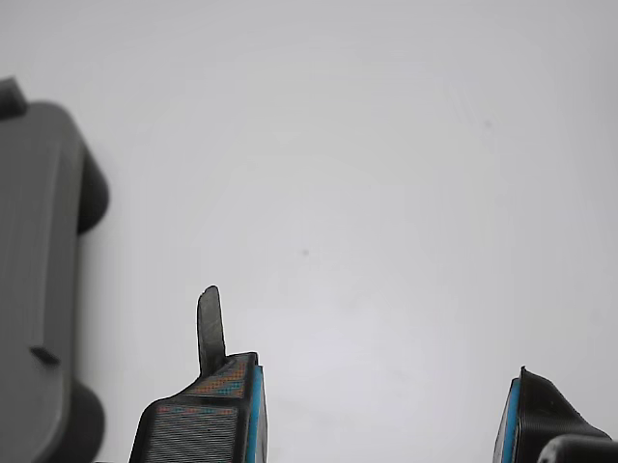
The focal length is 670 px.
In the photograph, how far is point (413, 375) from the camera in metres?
0.29

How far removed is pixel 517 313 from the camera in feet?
0.97

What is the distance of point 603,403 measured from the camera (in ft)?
0.90

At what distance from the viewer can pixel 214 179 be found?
1.083 ft

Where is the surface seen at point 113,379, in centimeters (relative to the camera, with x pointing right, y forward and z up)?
(-9.5, 28.7, -6.1)

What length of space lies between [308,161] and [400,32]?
0.346ft

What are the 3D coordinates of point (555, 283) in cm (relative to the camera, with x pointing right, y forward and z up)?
(11.3, 30.2, -1.7)

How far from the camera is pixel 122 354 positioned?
0.29 meters

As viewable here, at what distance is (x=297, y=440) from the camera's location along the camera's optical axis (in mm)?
275

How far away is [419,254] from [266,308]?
0.07 m

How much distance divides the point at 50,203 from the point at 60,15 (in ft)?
0.69

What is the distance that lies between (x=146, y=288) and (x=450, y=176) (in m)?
0.16

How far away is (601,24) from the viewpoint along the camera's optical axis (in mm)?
375

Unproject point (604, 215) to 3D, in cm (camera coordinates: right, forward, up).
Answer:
(14.8, 31.6, 1.6)

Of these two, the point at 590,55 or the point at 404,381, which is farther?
the point at 590,55

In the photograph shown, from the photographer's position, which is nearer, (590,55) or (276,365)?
(276,365)

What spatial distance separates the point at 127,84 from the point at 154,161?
6.0cm

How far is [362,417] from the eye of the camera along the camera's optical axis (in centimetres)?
27.9

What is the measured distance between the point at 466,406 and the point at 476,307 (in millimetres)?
47

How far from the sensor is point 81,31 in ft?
1.25

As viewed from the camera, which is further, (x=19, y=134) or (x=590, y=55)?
(x=590, y=55)
